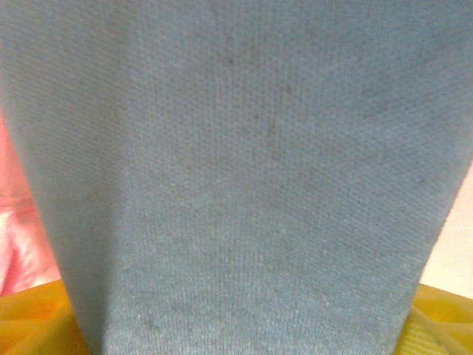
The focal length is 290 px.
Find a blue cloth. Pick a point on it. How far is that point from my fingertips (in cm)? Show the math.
Where the fingertips would meet: at (239, 281), depth: about 9.4 cm
Blue cloth: at (236, 177), depth: about 5.4 cm
Forward = object depth - fingertip depth = 5.4 - 9.4 = -4.0 cm
Right of the fingertips: about -0.1 cm
Down from the fingertips: about -3.4 cm
Total distance = sqrt(forward^2 + right^2 + down^2) = sqrt((-4.0)^2 + (-0.1)^2 + (-3.4)^2) = 5.3 cm
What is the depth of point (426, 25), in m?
0.045
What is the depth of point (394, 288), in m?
0.057
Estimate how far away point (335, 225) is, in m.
0.055
